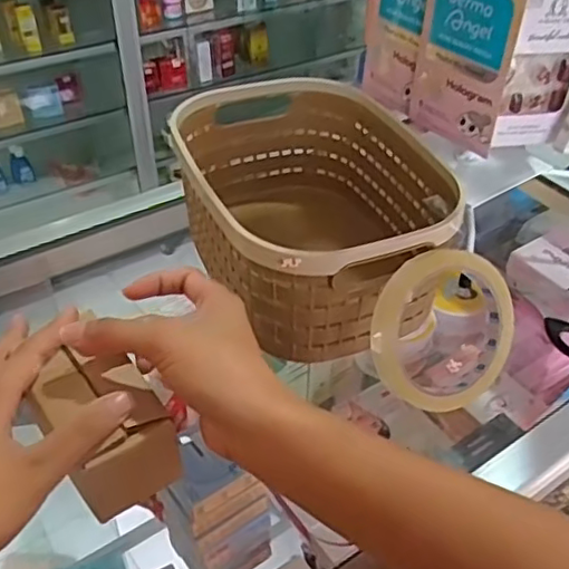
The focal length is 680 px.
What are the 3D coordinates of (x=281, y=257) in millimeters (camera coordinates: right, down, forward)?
(-1, -15, 380)

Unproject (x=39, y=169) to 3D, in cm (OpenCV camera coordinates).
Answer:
(-75.4, -35.5, 213.9)

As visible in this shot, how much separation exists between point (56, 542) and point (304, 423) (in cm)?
118.3

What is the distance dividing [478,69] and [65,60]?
1.567 metres

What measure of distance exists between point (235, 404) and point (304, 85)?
30.1 centimetres

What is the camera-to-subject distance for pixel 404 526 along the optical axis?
303 mm

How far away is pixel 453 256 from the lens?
39.9 centimetres

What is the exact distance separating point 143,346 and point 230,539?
25.3 centimetres

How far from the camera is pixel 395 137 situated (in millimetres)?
501

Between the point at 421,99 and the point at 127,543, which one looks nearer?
the point at 421,99

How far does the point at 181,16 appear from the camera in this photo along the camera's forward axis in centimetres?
191.0

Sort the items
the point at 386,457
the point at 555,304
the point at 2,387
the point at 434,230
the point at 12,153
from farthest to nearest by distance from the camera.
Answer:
1. the point at 12,153
2. the point at 555,304
3. the point at 434,230
4. the point at 2,387
5. the point at 386,457

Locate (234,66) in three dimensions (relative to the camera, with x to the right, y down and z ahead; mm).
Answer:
(-144, -639, 2015)

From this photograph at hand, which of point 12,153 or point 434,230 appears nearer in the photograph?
point 434,230

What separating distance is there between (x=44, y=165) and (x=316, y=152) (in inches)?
69.72

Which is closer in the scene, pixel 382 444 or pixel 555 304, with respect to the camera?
pixel 382 444

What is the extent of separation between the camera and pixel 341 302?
0.410 meters

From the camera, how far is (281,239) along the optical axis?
54.3 cm

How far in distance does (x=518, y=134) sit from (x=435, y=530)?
31.0cm

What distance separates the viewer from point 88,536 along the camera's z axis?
1330 millimetres

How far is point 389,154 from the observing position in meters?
0.514

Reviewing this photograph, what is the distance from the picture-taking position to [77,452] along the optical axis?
0.321 meters

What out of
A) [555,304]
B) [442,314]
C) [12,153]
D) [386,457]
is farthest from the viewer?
[12,153]
